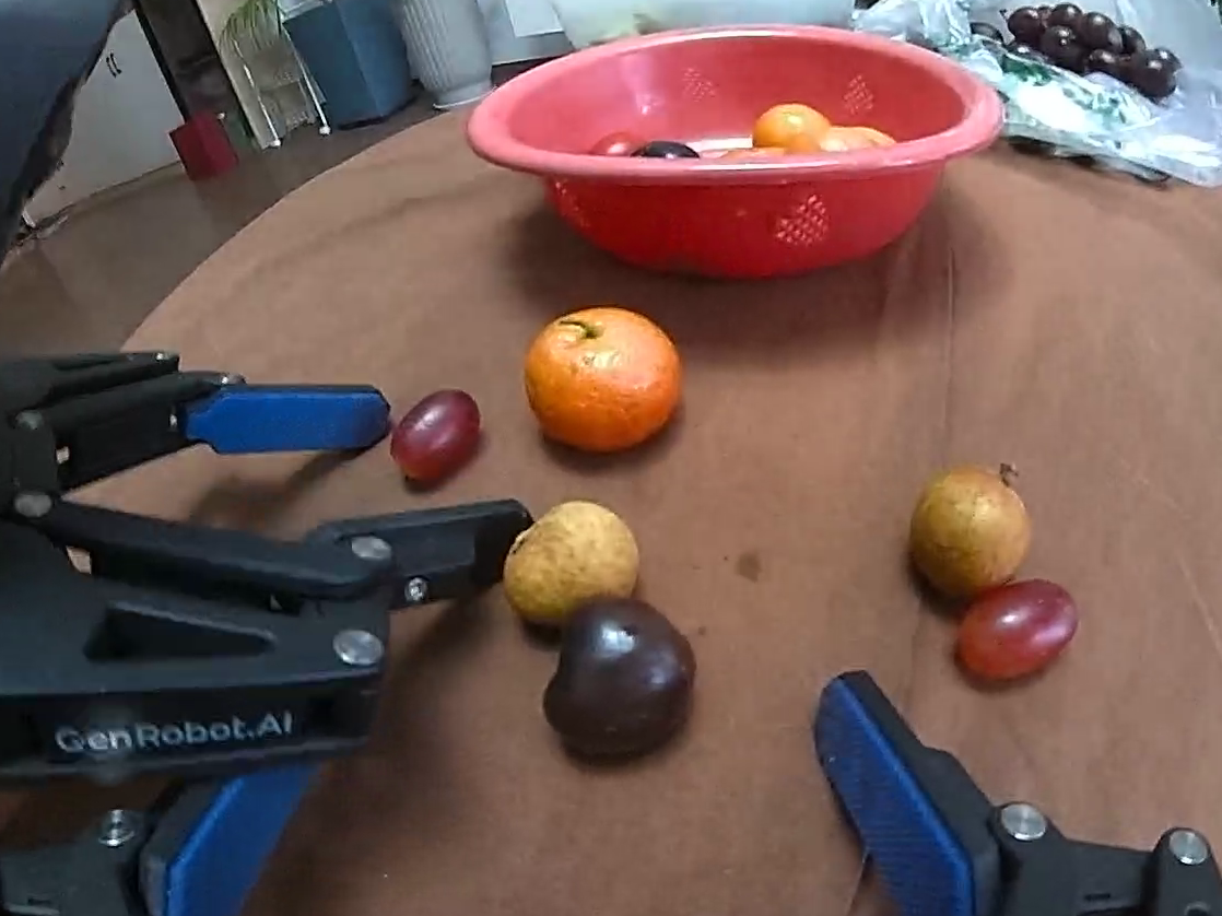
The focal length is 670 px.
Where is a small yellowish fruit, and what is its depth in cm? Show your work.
Position in the image: (576, 554)
Opposite edges: (503, 587), (632, 534)
Size in pixels = sqrt((632 - 503)^2 + (587 - 534)^2) = 139 px
Physical size ≈ 2.8 cm
Distance = focal length * physical size / size in pixels = 670 * 2.8 / 139 = 13.5 cm
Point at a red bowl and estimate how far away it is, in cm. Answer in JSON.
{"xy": [692, 85], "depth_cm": 27.3}
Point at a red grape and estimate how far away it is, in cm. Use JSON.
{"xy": [1013, 629], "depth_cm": 10.5}
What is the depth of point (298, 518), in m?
0.186
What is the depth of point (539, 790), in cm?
12.1
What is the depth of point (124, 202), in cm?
293.4
